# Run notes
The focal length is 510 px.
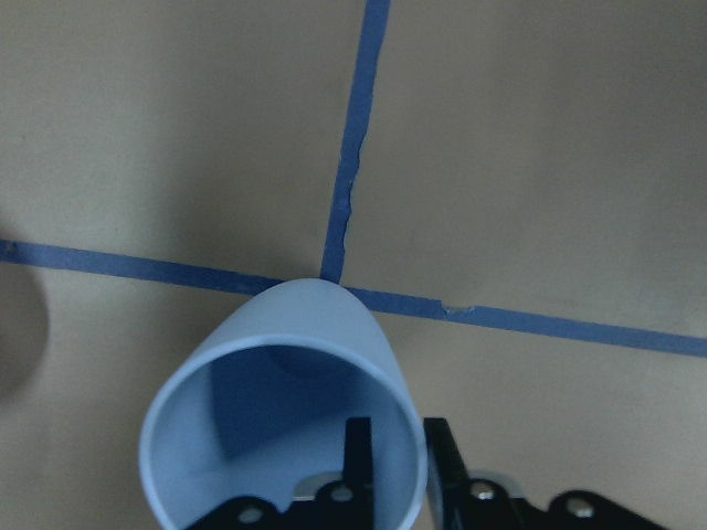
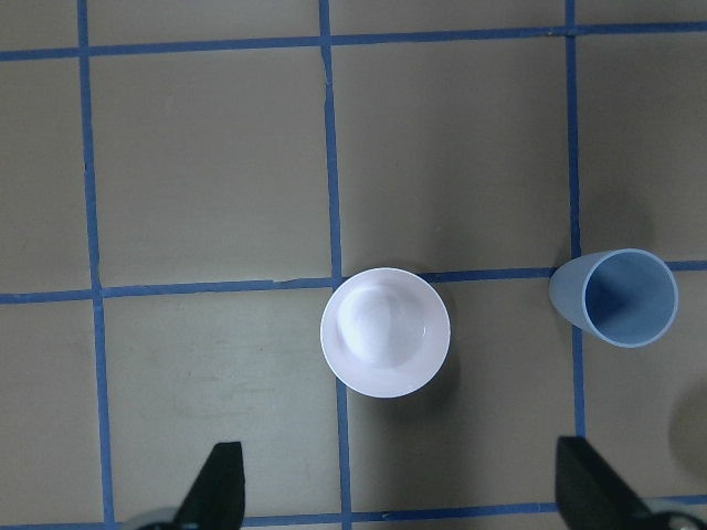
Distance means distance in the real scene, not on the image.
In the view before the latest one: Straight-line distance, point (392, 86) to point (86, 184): 0.14 m.
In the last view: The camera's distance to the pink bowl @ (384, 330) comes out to 0.51 m.
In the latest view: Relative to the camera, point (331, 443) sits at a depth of 0.52 m.
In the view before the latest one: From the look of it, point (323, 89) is 0.22 m from the camera.
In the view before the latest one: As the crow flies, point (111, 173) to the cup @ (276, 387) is 0.12 m.
